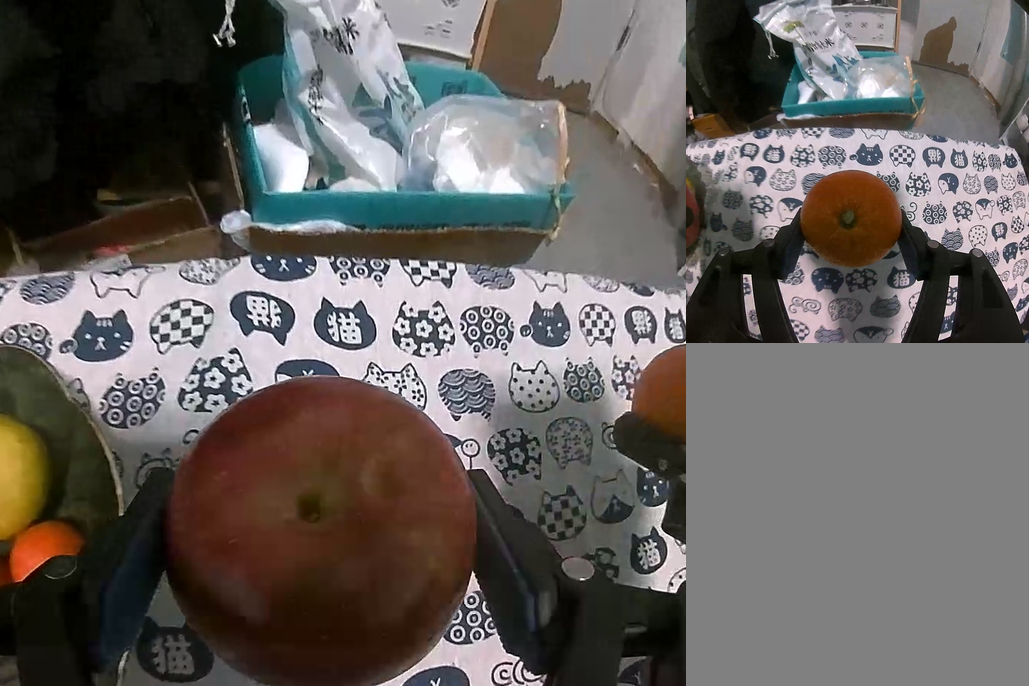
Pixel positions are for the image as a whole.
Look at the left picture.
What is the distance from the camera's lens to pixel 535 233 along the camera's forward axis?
0.484 metres

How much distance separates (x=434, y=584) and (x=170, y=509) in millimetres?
55

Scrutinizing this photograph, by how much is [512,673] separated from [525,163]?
0.472 meters

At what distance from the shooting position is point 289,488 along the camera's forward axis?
0.081 meters

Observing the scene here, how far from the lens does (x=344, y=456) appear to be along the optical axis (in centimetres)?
8.5

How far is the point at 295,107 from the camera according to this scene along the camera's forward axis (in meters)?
0.421

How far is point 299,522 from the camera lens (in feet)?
0.254

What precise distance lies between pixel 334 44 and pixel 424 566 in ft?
1.367

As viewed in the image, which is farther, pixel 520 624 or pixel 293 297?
pixel 293 297

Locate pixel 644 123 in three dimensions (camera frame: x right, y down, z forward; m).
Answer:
(1.141, -0.820, 1.334)

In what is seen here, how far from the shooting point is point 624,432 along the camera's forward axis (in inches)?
6.97

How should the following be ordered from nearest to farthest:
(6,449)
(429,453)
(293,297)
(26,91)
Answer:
(429,453), (6,449), (293,297), (26,91)

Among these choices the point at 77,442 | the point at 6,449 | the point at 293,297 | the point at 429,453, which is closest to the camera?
the point at 429,453

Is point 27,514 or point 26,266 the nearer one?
point 27,514

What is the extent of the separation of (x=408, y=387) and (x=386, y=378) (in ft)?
0.048

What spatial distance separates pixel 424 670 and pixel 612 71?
6.441ft

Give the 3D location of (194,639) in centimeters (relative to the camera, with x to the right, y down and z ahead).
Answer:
(-6.4, 13.2, 16.9)

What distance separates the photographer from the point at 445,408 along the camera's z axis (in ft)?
0.904

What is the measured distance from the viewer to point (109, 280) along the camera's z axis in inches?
10.46

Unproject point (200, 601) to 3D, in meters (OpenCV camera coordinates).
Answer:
(-0.026, 0.049, 0.076)

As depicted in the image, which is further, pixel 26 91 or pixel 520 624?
pixel 26 91

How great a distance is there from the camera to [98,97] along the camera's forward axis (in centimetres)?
42.0

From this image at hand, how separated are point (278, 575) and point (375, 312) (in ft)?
0.746
